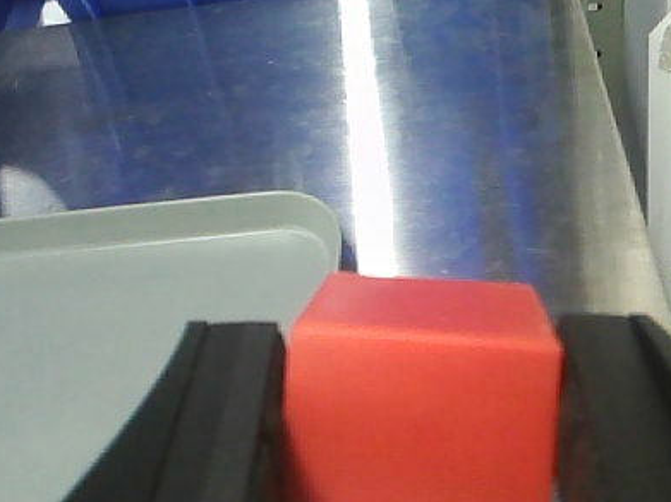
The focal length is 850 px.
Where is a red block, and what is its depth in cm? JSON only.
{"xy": [423, 388], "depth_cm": 10.2}
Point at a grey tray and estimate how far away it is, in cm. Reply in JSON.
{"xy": [23, 336], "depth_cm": 36.2}
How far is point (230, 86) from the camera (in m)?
0.483
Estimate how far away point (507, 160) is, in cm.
40.4
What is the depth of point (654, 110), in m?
0.869
